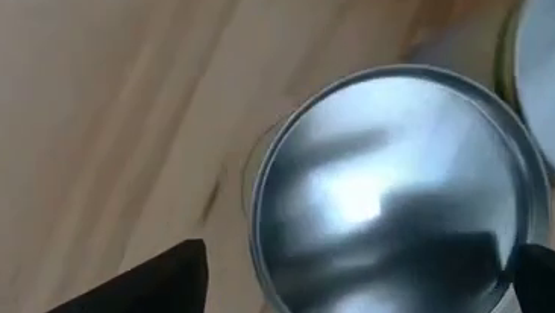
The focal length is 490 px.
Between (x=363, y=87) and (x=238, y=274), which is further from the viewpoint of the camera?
(x=238, y=274)

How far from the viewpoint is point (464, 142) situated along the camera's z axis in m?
0.106

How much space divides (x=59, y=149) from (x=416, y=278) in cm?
14.5

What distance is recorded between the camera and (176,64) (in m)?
0.197

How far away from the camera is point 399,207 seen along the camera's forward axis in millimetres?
106

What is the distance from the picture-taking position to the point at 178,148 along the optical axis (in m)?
0.197

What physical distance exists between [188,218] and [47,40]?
0.084m

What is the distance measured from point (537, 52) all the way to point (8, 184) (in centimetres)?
18.2

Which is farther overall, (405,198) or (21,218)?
(21,218)

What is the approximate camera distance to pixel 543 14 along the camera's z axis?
0.367 ft

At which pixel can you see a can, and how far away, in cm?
(393,216), 10.6 cm

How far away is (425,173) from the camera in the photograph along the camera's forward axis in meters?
0.106

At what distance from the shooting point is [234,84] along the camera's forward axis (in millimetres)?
199

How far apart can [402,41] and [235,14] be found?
69mm

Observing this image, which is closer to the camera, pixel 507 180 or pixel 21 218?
pixel 507 180

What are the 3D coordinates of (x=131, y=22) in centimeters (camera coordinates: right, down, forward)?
(-5.5, -5.1, 19.6)

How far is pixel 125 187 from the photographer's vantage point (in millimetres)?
194

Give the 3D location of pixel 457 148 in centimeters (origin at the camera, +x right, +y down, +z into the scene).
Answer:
(4.0, -0.2, 10.6)
